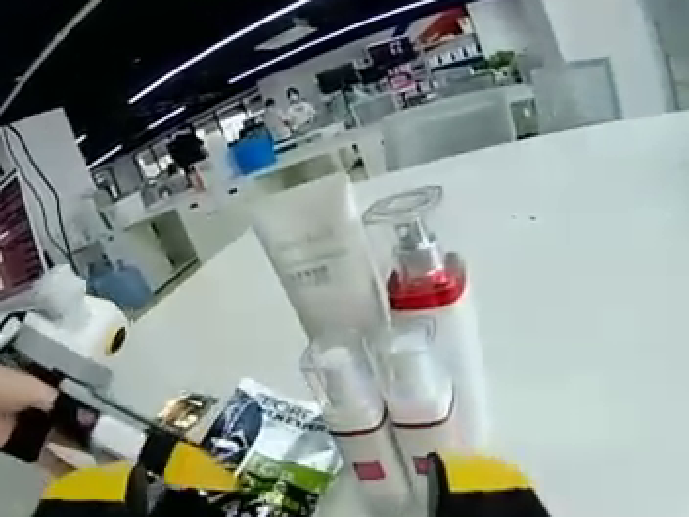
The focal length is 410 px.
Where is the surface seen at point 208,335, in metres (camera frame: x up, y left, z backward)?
(-0.108, 0.189, -0.546)

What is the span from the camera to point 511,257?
454 millimetres

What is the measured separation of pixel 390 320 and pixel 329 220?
58 millimetres

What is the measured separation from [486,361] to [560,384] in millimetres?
70

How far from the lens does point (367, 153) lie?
2.439 metres

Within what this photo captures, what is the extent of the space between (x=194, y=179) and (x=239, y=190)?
21.99 inches

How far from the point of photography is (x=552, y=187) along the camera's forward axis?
0.614 metres

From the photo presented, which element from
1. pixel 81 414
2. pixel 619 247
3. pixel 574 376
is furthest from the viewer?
pixel 619 247

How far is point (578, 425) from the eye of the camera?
0.219 m

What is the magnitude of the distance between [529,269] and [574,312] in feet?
0.332

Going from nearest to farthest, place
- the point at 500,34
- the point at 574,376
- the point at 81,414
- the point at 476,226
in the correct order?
1. the point at 81,414
2. the point at 574,376
3. the point at 476,226
4. the point at 500,34

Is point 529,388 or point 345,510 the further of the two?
point 529,388

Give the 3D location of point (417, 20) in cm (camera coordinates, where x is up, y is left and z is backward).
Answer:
(317.8, -108.1, -482.3)

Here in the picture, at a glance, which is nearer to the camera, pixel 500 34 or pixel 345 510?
pixel 345 510

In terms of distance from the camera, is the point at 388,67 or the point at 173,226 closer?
the point at 173,226

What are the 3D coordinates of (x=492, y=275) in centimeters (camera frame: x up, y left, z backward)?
(-1.7, -16.4, -43.6)

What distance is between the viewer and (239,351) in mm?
477

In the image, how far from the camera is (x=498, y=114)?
110.0 centimetres

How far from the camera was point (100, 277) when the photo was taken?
3353 mm

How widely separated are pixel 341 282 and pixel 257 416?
159 millimetres

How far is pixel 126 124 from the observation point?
482.2cm

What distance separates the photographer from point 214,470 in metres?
0.230

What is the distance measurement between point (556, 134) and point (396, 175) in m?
0.456
